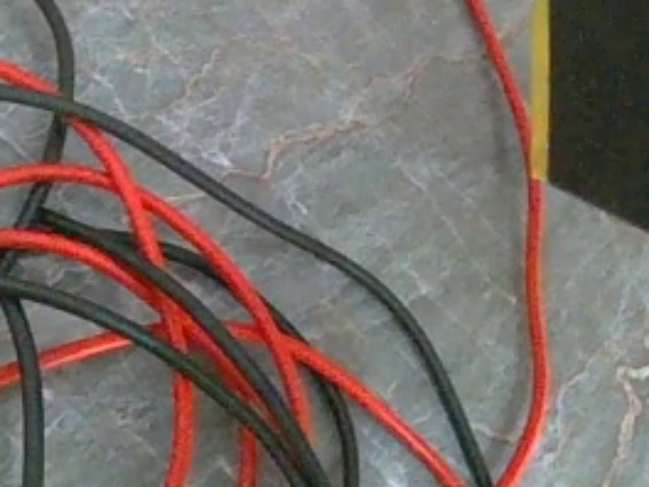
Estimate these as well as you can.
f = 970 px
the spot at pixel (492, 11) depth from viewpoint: 25.8 cm
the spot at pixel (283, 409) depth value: 17.7 cm
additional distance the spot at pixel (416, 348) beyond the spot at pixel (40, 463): 4.9 cm
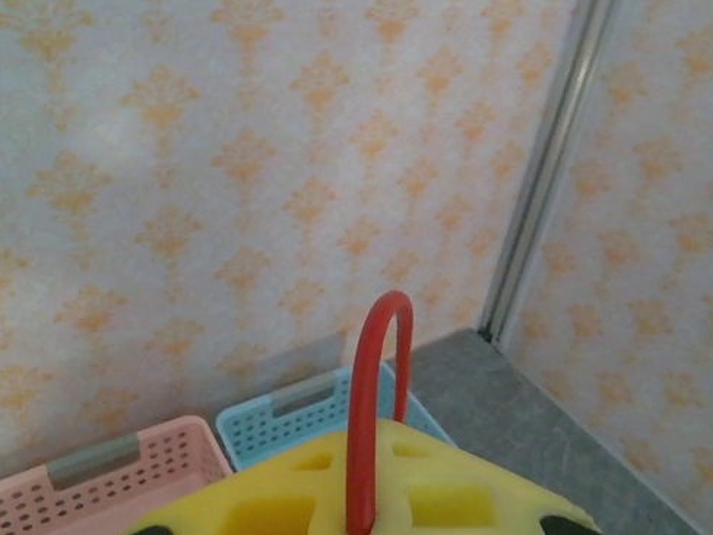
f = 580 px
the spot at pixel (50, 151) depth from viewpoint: 41.2 cm
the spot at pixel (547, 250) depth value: 80.6 cm
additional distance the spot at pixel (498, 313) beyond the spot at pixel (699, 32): 31.9 cm
